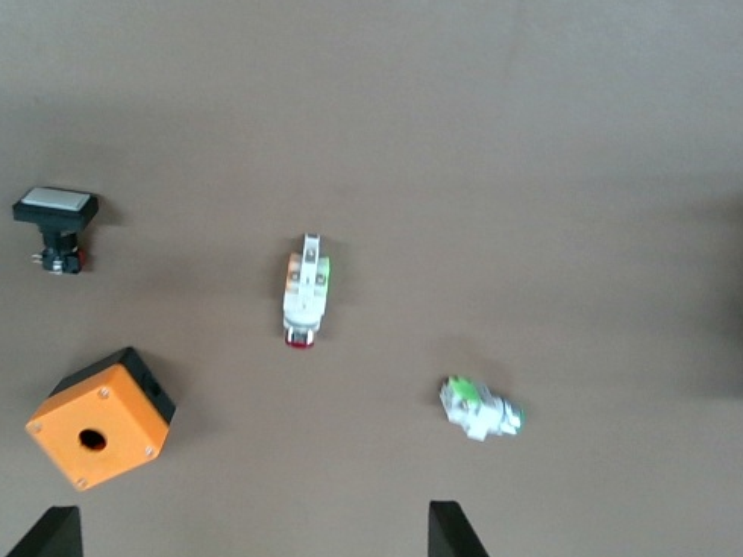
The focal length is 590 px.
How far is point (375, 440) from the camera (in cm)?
51.4
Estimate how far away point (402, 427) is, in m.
0.508
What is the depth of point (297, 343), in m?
0.447
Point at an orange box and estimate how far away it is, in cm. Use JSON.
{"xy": [100, 425], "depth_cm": 43.8}
